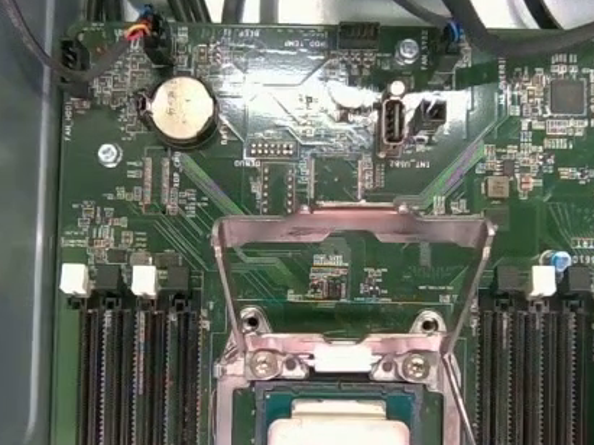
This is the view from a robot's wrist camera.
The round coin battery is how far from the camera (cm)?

18.2

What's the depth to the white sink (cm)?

white sink not visible

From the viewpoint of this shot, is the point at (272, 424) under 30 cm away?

yes

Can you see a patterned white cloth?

no

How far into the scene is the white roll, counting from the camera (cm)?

white roll not found

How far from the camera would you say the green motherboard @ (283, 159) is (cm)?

18.6

